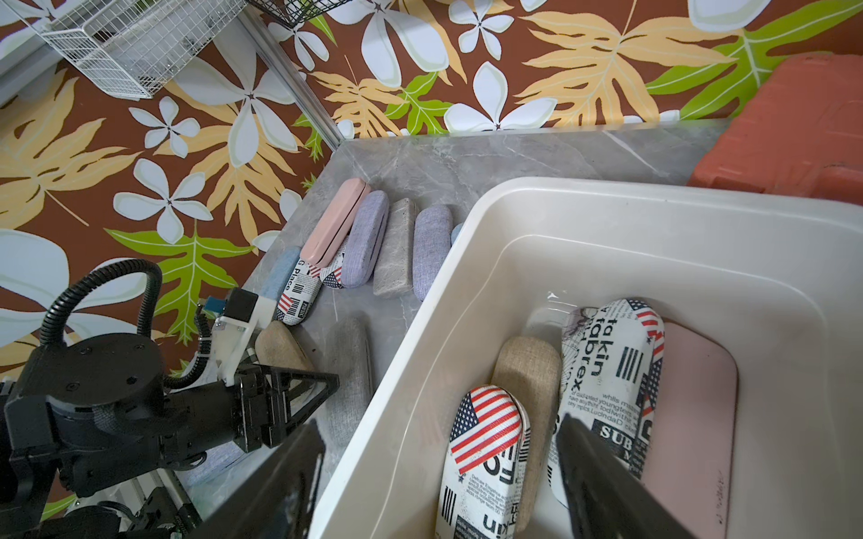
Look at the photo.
sideways + vertical offset from gripper axis to the storage box at 744,266
I need it in inches. Answer in a sentence. 7.8 inches right and 0.2 inches up should do it.
With respect to the gripper, is the pink case at 331,231 located on the left or on the right? Tell me briefly. Confirmed: left.
What's the along-axis gap between the gripper tips and the pink case at 331,231, in inches? Tell me briefly. About 16.1 inches.
